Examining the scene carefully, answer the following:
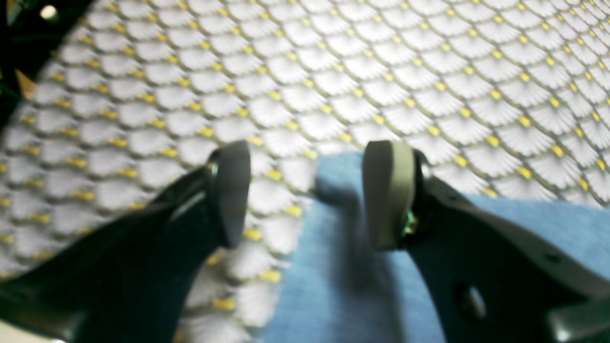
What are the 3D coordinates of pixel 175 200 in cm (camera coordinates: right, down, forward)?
(-3.9, 0.8, 7.5)

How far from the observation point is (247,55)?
0.205m

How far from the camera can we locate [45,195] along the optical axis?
0.538 feet

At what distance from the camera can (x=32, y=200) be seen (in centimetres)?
16.3

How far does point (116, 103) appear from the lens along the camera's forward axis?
0.189m

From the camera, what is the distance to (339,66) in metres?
0.200

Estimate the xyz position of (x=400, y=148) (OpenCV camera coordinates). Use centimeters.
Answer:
(3.1, -0.9, 8.9)

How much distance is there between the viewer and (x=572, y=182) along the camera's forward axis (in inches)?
6.37

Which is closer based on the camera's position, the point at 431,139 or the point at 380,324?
the point at 380,324

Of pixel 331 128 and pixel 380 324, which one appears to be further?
pixel 331 128

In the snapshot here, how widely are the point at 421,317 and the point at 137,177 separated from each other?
7.48 inches

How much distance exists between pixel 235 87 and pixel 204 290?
139 millimetres

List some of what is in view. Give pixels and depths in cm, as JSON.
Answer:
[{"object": "T-shirt", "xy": [324, 267], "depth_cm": 14.8}]

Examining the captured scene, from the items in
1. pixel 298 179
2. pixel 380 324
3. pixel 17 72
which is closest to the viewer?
pixel 380 324

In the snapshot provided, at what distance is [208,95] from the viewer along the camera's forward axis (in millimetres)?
191

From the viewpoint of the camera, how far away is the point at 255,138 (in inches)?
6.99

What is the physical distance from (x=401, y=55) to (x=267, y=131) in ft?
0.398

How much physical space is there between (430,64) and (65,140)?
0.890 ft
